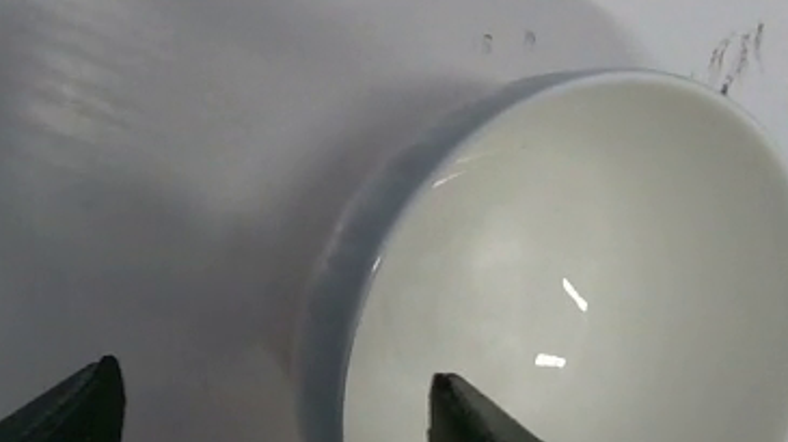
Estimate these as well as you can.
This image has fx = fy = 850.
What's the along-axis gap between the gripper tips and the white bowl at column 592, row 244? 6.3 cm
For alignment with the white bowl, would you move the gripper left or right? right
